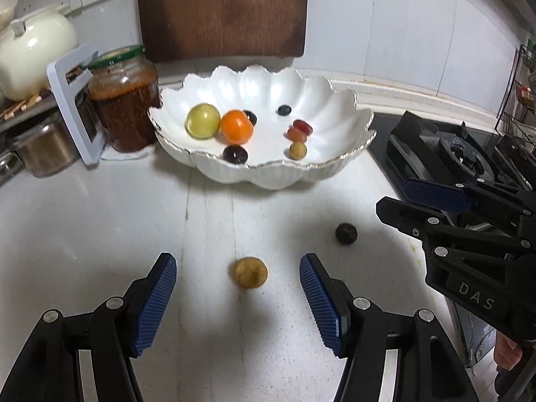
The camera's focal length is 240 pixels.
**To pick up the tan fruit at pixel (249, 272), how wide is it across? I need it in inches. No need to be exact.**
1

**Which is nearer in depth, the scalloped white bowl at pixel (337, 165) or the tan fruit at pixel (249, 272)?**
tan fruit

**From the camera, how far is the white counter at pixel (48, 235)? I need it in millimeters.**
226

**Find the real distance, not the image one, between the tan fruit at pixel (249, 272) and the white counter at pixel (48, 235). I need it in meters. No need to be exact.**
0.25

